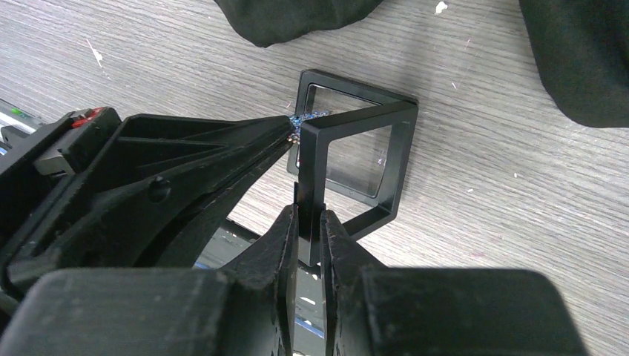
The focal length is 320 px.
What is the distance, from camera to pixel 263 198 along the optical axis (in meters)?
0.25

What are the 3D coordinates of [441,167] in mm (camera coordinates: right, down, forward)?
(72, -6, 183)

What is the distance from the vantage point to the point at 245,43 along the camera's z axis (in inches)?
8.15

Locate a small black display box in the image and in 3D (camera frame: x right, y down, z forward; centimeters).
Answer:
(348, 159), at (2.1, -1.2, 20.7)

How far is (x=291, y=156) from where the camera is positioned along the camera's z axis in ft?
0.72

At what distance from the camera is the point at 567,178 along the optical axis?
6.21 inches

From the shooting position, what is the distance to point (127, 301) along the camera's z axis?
0.104 feet

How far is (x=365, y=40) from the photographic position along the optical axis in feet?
0.57

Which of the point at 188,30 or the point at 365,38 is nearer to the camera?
the point at 365,38

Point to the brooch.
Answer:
(300, 119)

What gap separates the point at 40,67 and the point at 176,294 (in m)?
0.41

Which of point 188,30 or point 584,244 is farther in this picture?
point 188,30

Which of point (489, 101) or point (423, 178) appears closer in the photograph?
point (489, 101)

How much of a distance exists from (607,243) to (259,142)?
18.2 cm

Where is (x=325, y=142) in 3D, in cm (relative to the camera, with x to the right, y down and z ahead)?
(0.4, -1.4, 12.3)

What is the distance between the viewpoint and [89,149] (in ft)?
0.41

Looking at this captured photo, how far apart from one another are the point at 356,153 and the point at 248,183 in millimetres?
79

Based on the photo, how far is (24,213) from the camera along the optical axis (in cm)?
10.7
